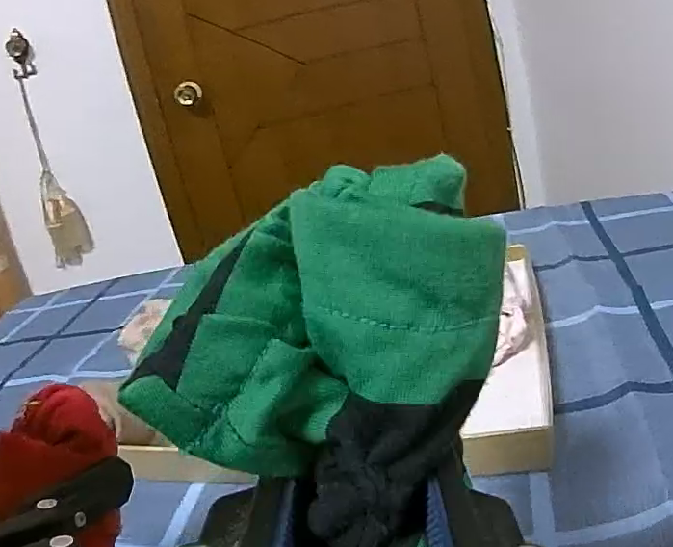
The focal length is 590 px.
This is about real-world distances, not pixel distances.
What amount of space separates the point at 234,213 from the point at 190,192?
122 mm

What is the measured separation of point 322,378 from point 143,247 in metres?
1.42

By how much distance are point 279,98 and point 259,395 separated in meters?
1.35

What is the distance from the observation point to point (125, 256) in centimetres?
143.3

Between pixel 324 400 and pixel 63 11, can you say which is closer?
pixel 324 400

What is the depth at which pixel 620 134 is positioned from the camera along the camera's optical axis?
3.517 feet

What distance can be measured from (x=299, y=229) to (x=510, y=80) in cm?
149.9

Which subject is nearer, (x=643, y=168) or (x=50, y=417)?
(x=50, y=417)

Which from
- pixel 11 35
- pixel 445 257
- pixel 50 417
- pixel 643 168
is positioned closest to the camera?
pixel 445 257

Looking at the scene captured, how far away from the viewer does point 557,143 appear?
1370 mm

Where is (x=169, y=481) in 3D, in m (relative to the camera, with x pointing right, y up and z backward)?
(-0.109, -0.134, -0.356)

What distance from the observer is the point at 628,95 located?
3.281ft

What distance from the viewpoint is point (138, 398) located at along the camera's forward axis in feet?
0.33

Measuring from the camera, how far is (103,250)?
4.656 feet

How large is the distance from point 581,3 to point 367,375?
1.21 meters

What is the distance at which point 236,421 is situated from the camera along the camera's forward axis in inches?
3.88

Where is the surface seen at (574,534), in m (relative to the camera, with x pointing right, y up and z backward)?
(0.111, -0.122, -0.242)

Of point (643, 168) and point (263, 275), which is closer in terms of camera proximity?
point (263, 275)

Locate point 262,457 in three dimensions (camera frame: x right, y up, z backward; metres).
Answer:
(-0.013, -0.032, -0.099)

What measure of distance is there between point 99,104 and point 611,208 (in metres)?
1.16

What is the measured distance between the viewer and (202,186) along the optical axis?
55.49 inches

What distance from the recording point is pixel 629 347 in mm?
364

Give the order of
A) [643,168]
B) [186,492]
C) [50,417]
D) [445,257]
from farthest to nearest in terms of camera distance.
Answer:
[643,168], [186,492], [50,417], [445,257]
